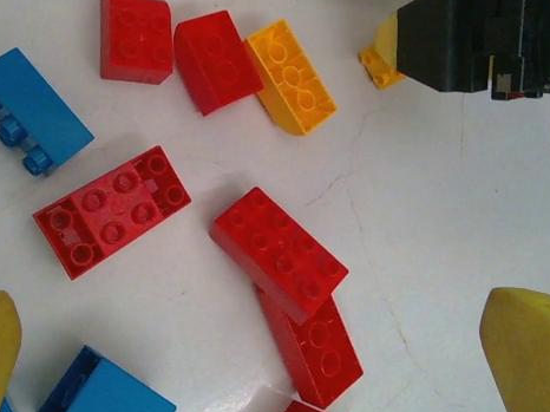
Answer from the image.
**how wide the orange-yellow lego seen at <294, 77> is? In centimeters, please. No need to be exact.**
About 4cm.

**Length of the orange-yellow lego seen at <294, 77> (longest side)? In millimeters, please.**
About 65mm.

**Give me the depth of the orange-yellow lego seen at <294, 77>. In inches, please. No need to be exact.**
About 11in.

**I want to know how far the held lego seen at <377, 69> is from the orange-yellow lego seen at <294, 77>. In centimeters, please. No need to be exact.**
About 8cm.

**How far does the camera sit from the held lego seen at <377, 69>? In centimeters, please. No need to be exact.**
About 32cm.

